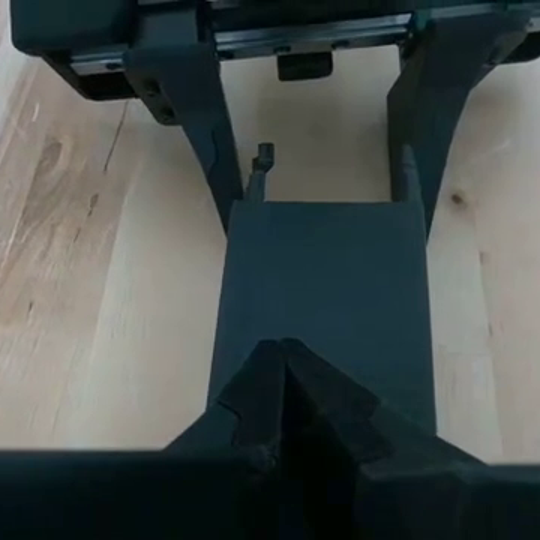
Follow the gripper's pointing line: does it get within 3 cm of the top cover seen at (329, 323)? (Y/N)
Y
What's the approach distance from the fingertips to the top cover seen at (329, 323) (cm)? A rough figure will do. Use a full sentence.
The fingertips would draw level with the top cover seen at (329, 323) after a forward move of 1 cm.
